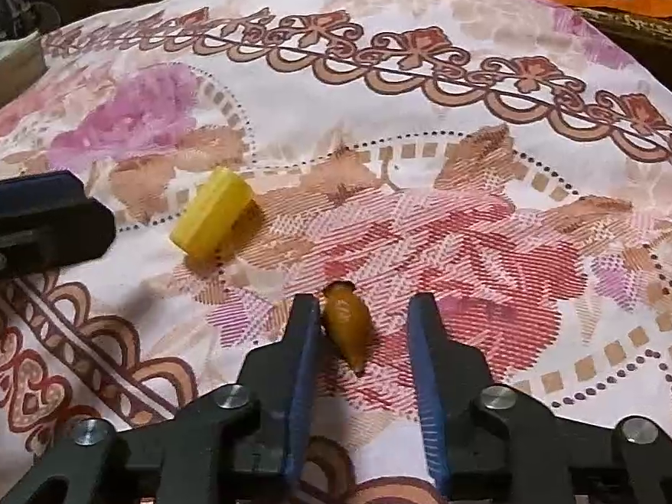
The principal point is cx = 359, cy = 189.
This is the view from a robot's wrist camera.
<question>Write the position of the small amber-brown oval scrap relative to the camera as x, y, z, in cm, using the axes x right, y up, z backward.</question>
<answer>(-0.2, -3.5, -11.7)</answer>
